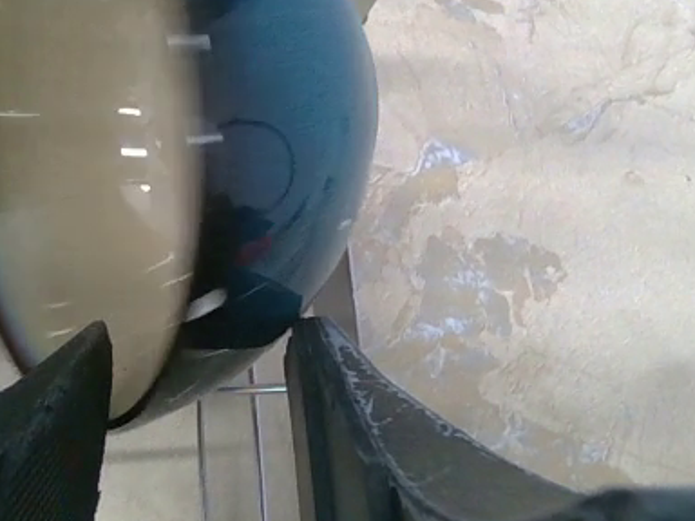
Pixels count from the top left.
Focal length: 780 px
How far does the camera sit from the surface at (569,321)? 30.7 cm
How far does the camera sit from the surface at (355,388)? 10.7 cm
How far does the camera sit from the surface at (261,187)? 12.5 cm
How far does the camera sit from the surface at (437,420)? 9.9 cm
How far does the camera sit from the surface at (495,500)? 7.0 cm
How far does the camera sit from the surface at (194,360)? 13.4 cm
What's the camera's distance to the surface at (350,274)? 28.2 cm
